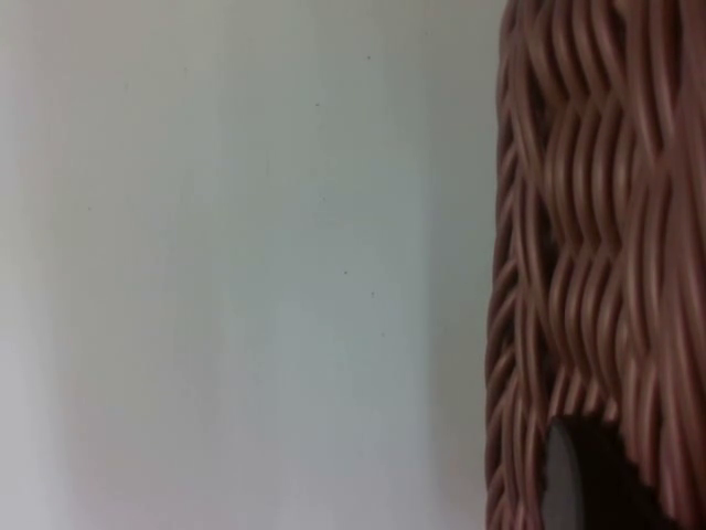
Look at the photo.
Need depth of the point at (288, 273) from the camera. 265 millimeters.
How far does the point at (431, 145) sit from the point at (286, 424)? 131 millimeters.
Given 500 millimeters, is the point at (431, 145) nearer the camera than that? Yes.
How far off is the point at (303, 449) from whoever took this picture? 277 millimeters.
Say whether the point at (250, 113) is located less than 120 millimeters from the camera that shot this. No.
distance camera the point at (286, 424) 272 millimeters.
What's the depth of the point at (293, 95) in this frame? 257 millimeters.
